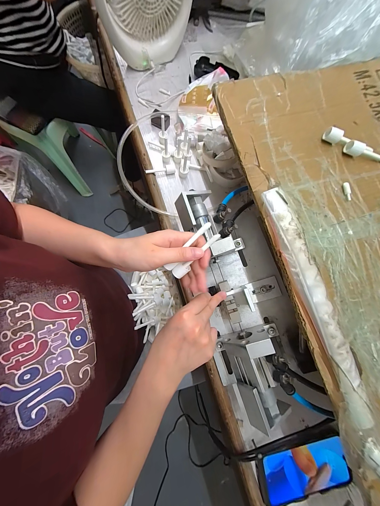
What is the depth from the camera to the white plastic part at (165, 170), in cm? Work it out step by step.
Opposite edges: (145, 173), (175, 168)
Actual span parallel to the image plane ≈ 6.7 cm
Apparent span = √((175 - 145)² + (173 - 168)²) = 30 px
Focal length ≈ 180 px
Depth = focal length × actual span / apparent span = 180 × 6.7 / 30 = 40.2 cm
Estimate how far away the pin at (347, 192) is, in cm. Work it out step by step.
Opposite edges: (344, 182), (349, 201)
Actual span parallel to the image plane ≈ 2.9 cm
Apparent span = √((349 - 344)² + (201 - 182)²) = 20 px
Depth = focal length × actual span / apparent span = 180 × 2.9 / 20 = 26.1 cm
